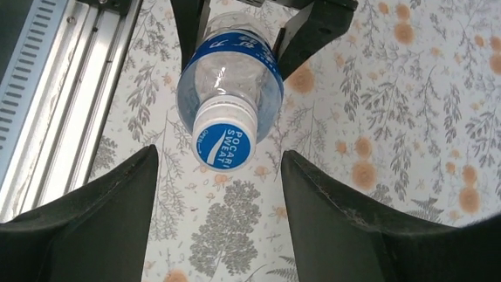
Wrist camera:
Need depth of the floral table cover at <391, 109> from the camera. 55.0 centimetres.
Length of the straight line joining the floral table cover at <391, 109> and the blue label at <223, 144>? 48.0 centimetres.
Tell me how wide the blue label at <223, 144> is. 2.4 centimetres.
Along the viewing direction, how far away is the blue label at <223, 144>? 15.3 centimetres.
